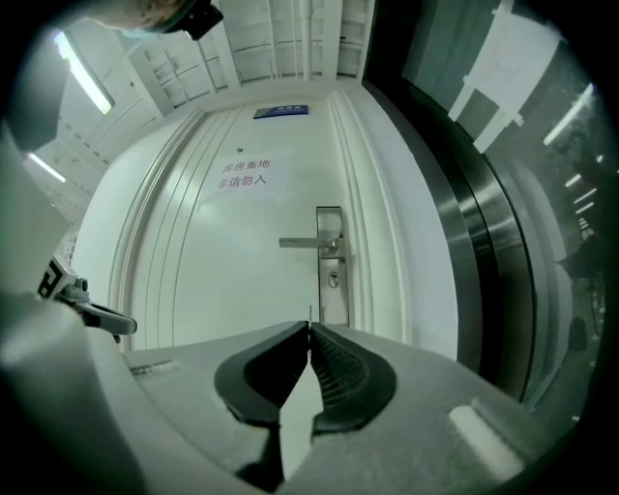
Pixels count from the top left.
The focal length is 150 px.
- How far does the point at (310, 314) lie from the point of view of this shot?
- About 32 centimeters.
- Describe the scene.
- A wide-angle view shows a closed white door with a silver lever handle, a paper notice in red Chinese characters and a small blue sign at the top. A gripper with black fingertips points towards it from the bottom of the picture. To the right is a dark-framed glass panel with papers taped to it and lights reflected in it.
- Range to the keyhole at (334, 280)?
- About 34 centimeters.
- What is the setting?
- It is indoors, in front of a closed door beneath a white ceiling with exposed beams and strip lights.
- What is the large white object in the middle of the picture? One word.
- Door
